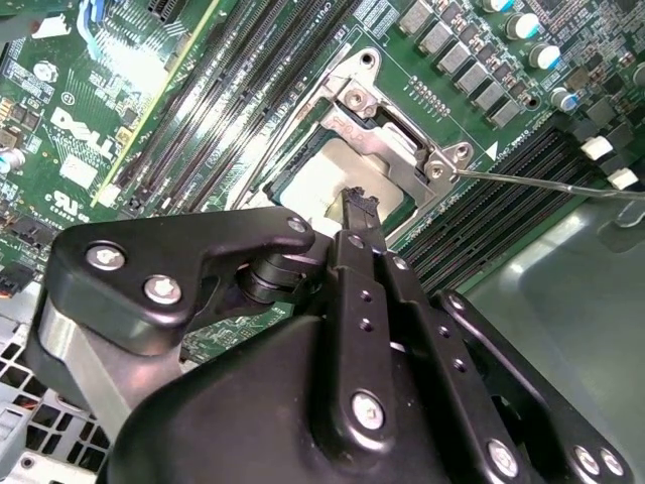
Report the depth value at the spot at (297, 134). I need it in inches. Just the number.
Answer:
6.5
In terms of distance to the camera, which is greater: the spot at (528, 416) or the spot at (408, 86)?
Answer:
spot at (408, 86)
If you measured from the camera, how much farther would the spot at (201, 228) be than the spot at (134, 354) in inches? Just the number.
Answer:
0.9
